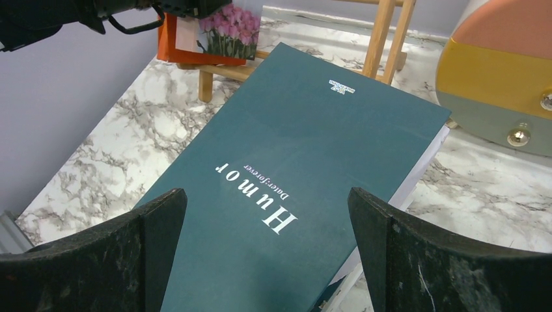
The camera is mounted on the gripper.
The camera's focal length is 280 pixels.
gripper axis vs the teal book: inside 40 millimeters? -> no
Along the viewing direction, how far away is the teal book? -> About 227 millimeters.
